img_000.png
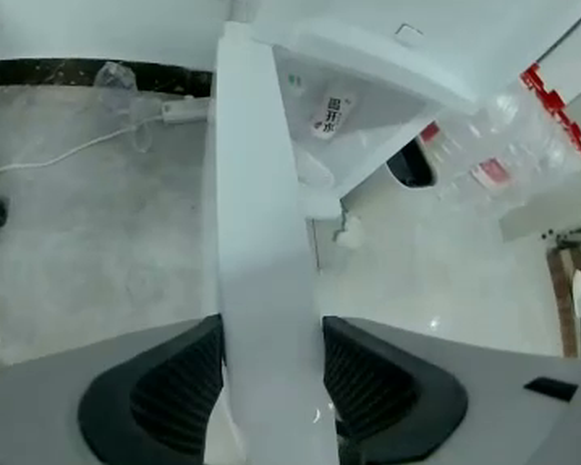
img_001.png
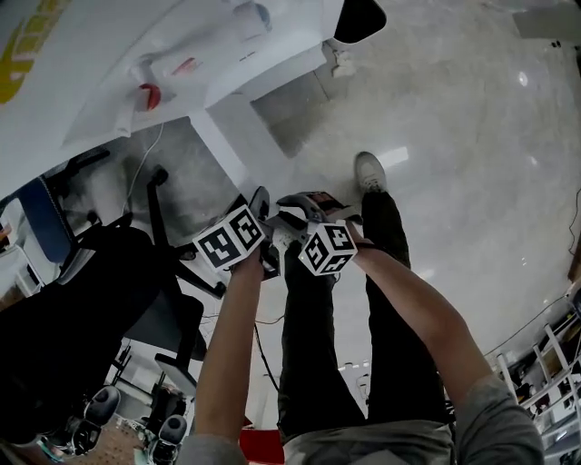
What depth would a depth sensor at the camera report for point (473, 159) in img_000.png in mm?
544 millimeters
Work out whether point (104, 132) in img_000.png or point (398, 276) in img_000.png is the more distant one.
point (398, 276) in img_000.png
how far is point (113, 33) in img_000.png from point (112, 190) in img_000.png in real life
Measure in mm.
349 millimeters
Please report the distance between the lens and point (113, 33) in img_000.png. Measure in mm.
338 millimeters
